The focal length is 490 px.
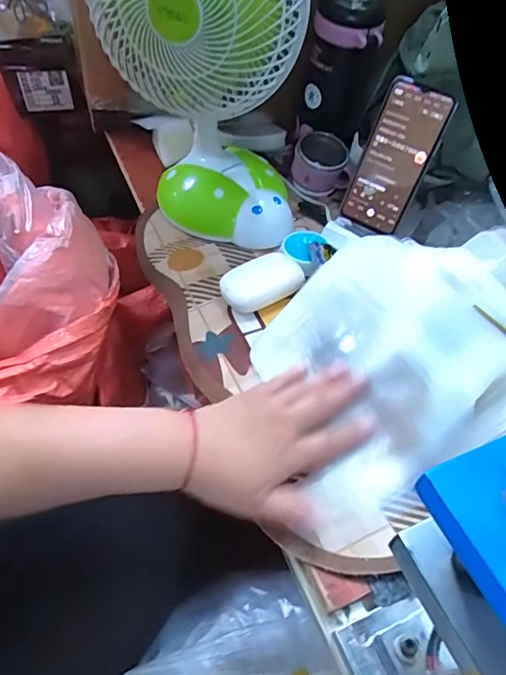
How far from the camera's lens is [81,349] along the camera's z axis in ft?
1.590

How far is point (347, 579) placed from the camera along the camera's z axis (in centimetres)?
37.4

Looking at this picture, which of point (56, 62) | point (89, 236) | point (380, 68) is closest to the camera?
point (89, 236)

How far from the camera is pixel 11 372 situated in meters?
0.453

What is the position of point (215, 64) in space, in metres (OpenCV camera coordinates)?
(-0.035, -0.254, 0.456)

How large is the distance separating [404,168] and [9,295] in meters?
0.438

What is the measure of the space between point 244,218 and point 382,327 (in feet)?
0.766

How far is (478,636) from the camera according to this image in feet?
0.736

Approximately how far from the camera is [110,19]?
1.494 feet

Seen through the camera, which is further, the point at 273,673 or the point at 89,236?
the point at 89,236

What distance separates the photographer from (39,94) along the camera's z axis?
0.767 metres

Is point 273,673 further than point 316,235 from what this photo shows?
No

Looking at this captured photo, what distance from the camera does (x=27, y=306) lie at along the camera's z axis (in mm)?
463

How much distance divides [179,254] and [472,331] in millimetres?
337

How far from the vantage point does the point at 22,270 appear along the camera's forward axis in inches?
18.19

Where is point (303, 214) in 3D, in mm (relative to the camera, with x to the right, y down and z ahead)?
(67, -162, 645)

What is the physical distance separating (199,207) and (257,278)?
128 millimetres

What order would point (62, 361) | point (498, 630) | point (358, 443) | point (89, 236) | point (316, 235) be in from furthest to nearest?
point (316, 235), point (89, 236), point (62, 361), point (358, 443), point (498, 630)

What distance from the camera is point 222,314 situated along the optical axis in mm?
528

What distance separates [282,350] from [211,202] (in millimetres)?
226

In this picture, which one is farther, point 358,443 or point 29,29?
point 29,29

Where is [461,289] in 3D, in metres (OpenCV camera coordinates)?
(0.185, -0.043, 0.440)

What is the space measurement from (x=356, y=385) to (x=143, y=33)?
1.266ft
